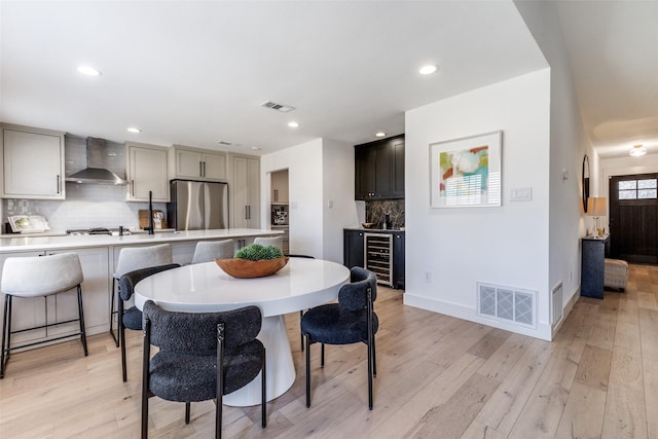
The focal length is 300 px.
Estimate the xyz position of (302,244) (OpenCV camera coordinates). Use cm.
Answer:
(-44, 41, 506)

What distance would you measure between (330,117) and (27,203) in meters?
4.43

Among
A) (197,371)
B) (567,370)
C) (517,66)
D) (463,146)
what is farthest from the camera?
(463,146)

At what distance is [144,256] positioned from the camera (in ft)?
8.50

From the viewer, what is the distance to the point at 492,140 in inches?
110

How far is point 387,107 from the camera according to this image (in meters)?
3.33

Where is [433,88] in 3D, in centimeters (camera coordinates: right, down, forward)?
(98, -123, 284)

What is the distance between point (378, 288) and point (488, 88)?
2.83 meters

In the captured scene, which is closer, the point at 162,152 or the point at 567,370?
the point at 567,370

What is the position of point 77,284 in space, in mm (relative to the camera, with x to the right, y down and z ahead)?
(-1948, 502, 2334)

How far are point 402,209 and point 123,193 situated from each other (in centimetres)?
465

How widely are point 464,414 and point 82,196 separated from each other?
5.68 m

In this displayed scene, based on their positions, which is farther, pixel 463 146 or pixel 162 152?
pixel 162 152

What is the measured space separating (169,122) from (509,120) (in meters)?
3.85

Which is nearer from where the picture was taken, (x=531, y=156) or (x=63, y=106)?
(x=531, y=156)

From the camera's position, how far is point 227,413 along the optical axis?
1.66m

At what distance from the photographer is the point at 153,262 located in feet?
8.64

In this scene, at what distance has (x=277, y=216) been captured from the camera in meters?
6.18

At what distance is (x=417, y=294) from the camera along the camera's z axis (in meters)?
3.44

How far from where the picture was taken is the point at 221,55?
87.7 inches

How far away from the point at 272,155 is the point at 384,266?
2.97m

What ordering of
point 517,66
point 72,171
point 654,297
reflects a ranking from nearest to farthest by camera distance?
point 517,66 < point 654,297 < point 72,171

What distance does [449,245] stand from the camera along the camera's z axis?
313 cm
